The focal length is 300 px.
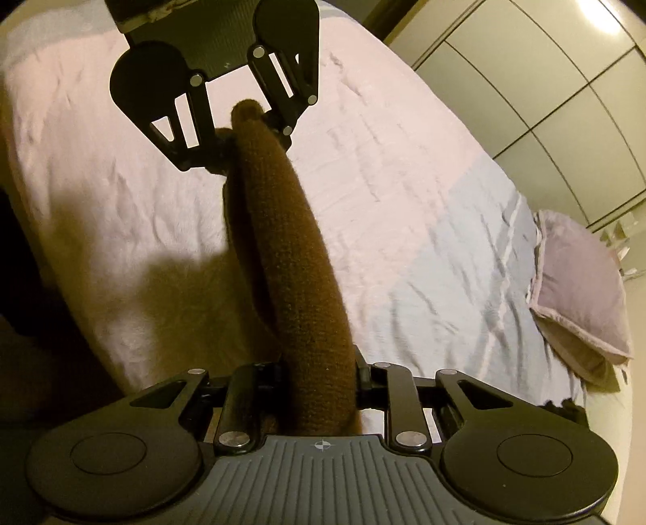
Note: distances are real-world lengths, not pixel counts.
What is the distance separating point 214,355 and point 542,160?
79.09 inches

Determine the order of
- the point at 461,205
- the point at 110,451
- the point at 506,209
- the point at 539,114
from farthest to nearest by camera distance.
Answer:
the point at 539,114 > the point at 506,209 > the point at 461,205 > the point at 110,451

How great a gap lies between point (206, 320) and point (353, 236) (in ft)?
0.77

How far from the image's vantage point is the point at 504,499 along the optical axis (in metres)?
0.04

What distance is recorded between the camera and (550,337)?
672 millimetres

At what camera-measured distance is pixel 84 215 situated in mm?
229

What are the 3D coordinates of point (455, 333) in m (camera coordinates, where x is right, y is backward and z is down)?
(0.207, -0.447, 0.085)

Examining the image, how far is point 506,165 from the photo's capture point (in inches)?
61.75

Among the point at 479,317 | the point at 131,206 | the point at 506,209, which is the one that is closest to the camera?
the point at 131,206

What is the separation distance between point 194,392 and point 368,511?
5.9 cm

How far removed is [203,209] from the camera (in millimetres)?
303

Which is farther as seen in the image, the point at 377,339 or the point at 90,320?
the point at 377,339

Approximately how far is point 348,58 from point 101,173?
78.5cm

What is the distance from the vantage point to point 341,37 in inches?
30.52

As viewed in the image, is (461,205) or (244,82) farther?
(461,205)

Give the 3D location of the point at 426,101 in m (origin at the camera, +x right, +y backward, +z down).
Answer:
(0.355, -0.893, -0.639)

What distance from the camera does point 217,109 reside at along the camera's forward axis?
38.1cm

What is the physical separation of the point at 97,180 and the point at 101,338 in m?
0.17

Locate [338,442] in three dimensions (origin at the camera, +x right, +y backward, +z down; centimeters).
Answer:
(0.3, -5.9, 3.5)

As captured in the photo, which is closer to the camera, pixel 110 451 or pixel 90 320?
pixel 110 451

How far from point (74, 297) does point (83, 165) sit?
157 millimetres

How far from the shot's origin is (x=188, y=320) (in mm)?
253

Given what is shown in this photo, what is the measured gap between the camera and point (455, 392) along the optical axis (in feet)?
0.25
